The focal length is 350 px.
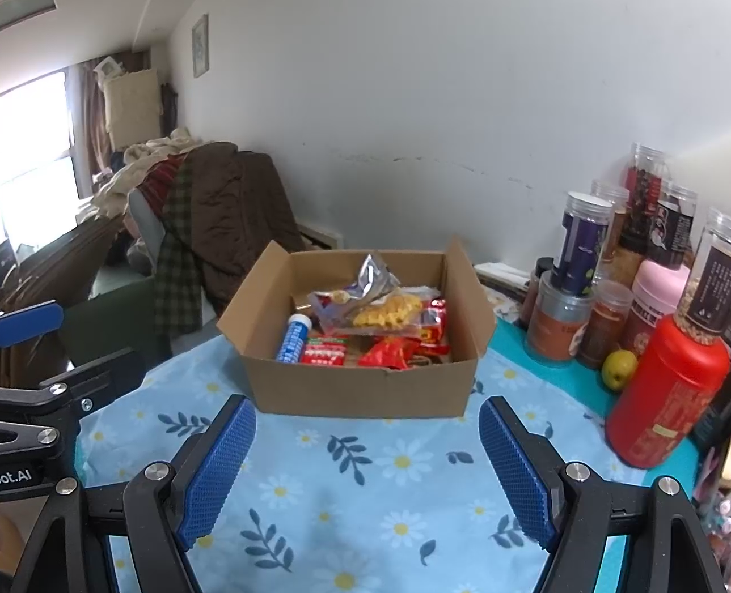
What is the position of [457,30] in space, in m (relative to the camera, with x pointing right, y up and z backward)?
(0.180, 0.524, -0.522)

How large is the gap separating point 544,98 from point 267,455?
65.3 centimetres

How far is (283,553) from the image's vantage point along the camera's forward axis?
8.81 inches

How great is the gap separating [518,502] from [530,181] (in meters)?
0.60

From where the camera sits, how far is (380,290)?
464 mm

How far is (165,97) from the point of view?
219.9 cm

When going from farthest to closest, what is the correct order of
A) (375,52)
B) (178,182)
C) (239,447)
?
1. (178,182)
2. (375,52)
3. (239,447)

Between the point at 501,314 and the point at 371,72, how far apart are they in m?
0.65

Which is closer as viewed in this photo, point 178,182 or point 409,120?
point 409,120

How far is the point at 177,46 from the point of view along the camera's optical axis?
1.88 meters

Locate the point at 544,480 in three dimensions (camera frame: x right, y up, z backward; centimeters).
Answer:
(4.4, -4.5, -6.9)

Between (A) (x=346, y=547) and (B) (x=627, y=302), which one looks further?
(B) (x=627, y=302)

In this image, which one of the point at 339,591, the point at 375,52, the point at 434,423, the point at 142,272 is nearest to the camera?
the point at 339,591

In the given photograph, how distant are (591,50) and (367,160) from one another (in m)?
0.61

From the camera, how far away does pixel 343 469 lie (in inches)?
11.89

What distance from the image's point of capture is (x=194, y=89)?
1.78 meters

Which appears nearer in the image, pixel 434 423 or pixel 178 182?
pixel 434 423

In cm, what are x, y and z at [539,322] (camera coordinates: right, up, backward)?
(22.5, -3.3, -41.2)

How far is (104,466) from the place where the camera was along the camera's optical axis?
263 millimetres

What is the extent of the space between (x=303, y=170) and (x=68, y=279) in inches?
33.04

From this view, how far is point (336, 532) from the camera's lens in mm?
243

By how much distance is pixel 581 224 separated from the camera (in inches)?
12.82

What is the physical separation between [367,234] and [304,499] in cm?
78.4
